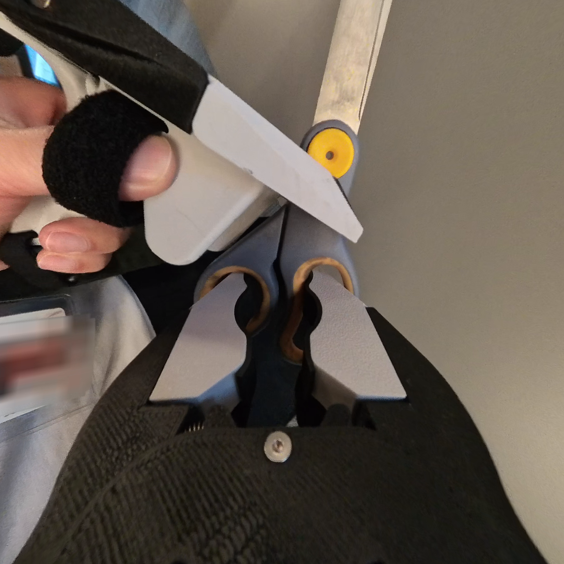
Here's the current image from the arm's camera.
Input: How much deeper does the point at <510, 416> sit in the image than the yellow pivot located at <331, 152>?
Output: roughly 46 mm
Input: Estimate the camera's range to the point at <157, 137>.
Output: roughly 75 mm
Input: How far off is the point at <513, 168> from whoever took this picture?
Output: roughly 128 mm
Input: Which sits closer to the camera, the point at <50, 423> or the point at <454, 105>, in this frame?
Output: the point at <454, 105>
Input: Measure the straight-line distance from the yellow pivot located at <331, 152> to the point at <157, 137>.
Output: roughly 63 mm
